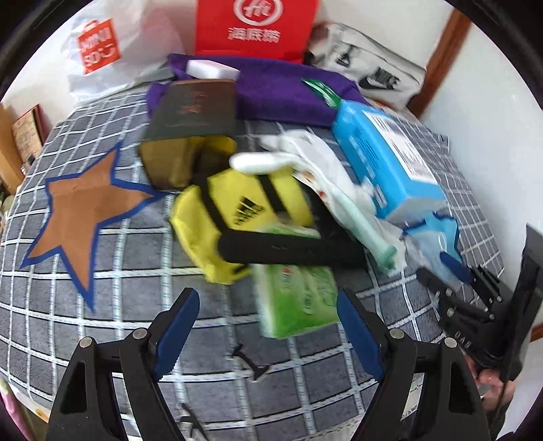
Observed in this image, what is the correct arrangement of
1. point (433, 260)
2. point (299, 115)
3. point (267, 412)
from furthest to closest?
1. point (299, 115)
2. point (433, 260)
3. point (267, 412)

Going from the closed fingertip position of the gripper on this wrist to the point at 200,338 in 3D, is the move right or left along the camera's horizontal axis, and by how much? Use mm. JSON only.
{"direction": "left", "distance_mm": 46}

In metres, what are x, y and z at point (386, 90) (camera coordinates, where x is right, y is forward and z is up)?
(0.293, 0.361, 0.360)

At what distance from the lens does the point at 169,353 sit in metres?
0.068

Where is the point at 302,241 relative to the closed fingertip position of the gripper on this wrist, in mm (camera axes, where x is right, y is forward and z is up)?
(24, 8, 31)

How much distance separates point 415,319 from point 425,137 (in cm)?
47.6

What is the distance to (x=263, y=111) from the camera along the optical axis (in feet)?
0.756

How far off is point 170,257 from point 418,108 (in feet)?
2.842

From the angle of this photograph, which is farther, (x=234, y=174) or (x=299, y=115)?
(x=299, y=115)

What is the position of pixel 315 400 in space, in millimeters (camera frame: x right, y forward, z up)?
(35, 116, -122)

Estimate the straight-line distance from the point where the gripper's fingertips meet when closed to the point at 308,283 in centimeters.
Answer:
2.7

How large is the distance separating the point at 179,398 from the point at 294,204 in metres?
0.174

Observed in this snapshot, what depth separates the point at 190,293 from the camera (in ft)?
0.325

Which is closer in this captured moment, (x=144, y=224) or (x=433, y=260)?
(x=144, y=224)

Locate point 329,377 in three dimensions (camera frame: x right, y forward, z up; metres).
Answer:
(0.047, 0.127, -0.107)

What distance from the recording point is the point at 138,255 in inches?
5.56

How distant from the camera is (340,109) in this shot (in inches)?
8.80

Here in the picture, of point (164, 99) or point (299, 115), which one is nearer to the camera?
point (164, 99)

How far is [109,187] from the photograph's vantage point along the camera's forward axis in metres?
0.163

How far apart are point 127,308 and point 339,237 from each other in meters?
0.185

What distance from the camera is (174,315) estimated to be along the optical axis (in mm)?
81

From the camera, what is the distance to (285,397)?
0.115m

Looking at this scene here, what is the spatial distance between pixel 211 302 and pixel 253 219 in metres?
0.069

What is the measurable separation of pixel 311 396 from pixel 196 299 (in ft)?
0.361

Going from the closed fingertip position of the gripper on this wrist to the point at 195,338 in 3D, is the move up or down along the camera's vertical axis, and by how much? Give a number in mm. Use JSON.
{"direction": "down", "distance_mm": 36}

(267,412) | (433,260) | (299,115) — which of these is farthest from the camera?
(299,115)

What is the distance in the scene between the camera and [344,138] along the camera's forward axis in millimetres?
235
